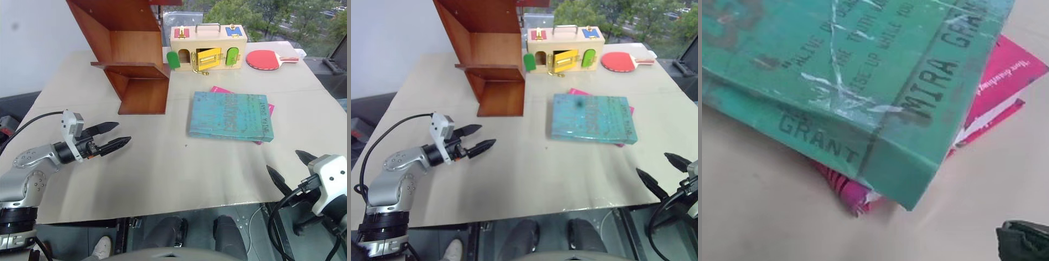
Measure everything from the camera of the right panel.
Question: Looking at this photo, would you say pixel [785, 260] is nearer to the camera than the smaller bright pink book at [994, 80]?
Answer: Yes

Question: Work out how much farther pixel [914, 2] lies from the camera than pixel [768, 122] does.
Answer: 62 mm

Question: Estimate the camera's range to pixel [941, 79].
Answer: 221 mm

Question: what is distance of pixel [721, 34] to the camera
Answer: 204 mm

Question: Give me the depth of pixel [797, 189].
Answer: 213 mm

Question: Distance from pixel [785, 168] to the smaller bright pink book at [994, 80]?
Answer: 125 mm

